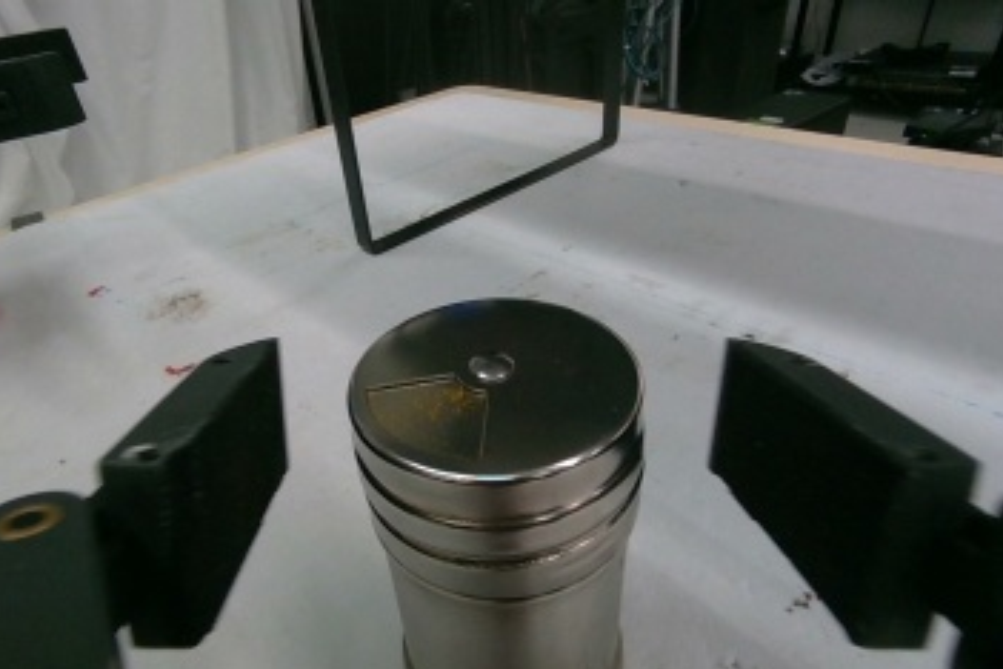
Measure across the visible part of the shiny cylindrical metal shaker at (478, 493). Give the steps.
Actual span ≈ 3.5 cm
Opposite edges: (367, 493), (635, 493)
Apparent span = 635 − 367 = 268 px
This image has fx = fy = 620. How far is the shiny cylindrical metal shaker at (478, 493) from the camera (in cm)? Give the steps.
Distance = focal length × actual span / apparent span = 620 × 3.5 / 268 = 8.1 cm
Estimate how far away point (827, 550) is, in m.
0.076
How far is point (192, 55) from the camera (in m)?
1.523
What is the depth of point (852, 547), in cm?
7.2
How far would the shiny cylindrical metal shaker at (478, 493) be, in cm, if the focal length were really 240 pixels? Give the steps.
Distance = focal length × actual span / apparent span = 240 × 3.5 / 268 = 3.1 cm
